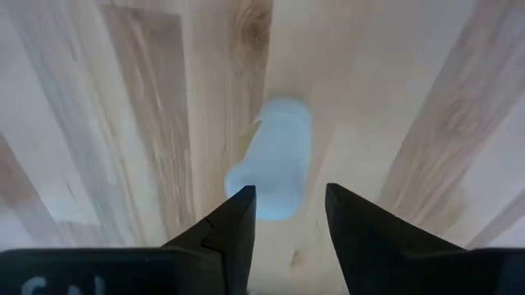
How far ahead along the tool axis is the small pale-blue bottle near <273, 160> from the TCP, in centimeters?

1.1 cm

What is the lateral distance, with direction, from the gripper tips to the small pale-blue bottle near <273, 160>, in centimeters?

left: 0.6 cm

